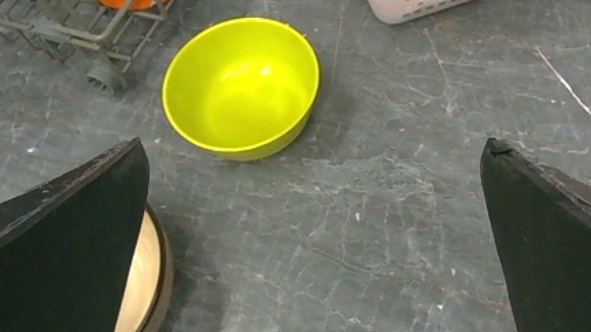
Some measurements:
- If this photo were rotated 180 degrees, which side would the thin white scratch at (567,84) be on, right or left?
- Left.
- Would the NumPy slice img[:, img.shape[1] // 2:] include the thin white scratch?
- Yes.
